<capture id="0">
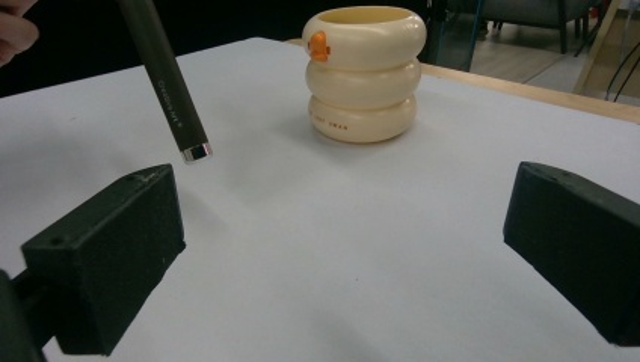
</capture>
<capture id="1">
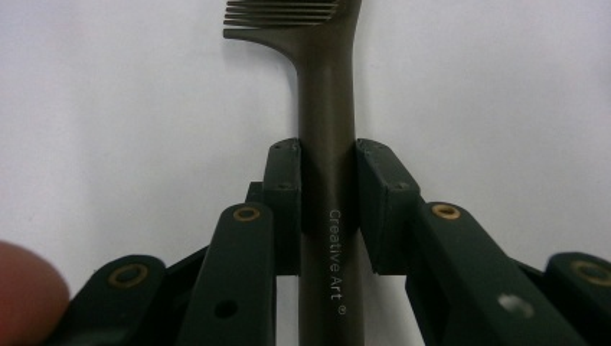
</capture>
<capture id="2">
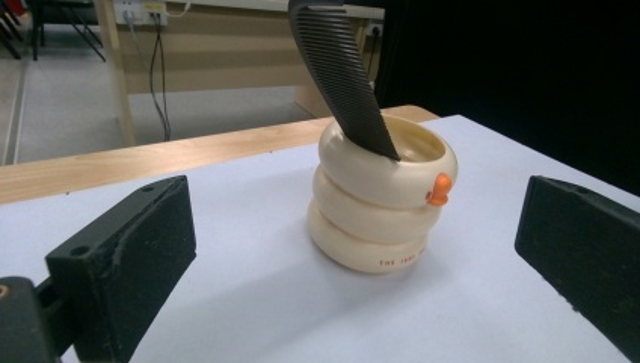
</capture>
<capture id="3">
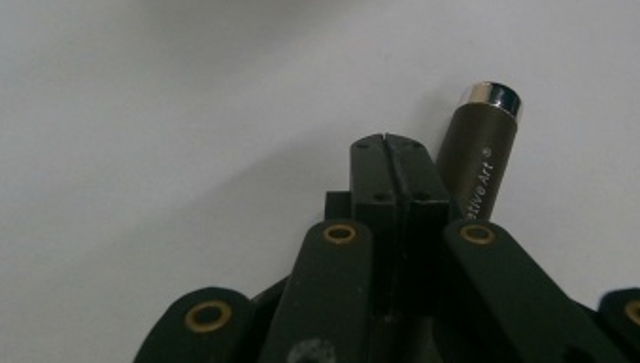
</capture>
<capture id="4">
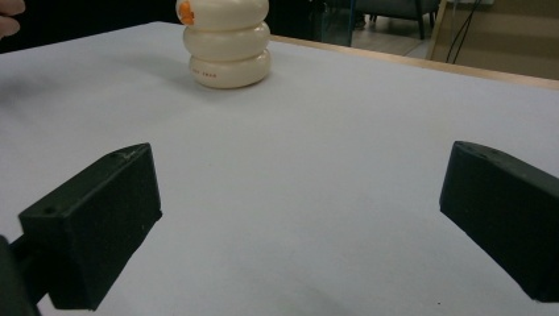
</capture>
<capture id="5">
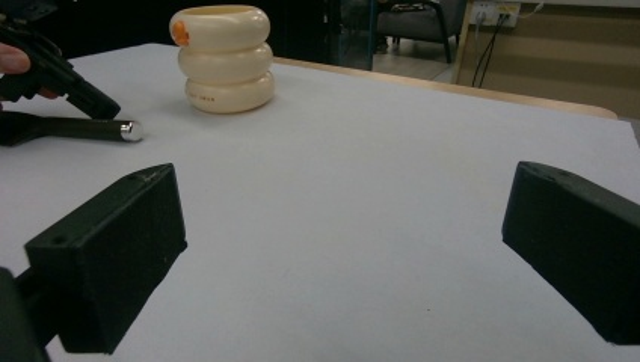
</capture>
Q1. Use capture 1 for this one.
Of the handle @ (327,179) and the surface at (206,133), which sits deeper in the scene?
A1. The surface at (206,133)

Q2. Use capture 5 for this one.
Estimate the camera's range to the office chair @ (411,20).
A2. About 3.00 meters

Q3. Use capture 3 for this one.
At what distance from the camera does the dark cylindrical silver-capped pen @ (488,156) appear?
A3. About 0.10 meters

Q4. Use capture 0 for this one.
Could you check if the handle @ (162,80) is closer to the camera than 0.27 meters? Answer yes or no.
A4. Yes

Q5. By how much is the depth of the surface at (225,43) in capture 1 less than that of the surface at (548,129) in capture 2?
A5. 0.95 meters

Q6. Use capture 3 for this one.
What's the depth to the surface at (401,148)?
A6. About 0.09 meters

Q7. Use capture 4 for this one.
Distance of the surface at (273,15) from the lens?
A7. About 1.35 meters

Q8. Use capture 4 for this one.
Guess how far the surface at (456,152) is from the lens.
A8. About 0.09 meters

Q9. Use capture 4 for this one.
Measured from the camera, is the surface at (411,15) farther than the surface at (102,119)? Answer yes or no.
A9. Yes

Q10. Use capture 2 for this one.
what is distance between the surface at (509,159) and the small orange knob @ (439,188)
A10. About 0.33 meters

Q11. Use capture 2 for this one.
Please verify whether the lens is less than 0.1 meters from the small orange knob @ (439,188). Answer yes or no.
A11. No

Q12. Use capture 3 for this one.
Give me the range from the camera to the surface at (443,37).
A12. About 0.15 meters

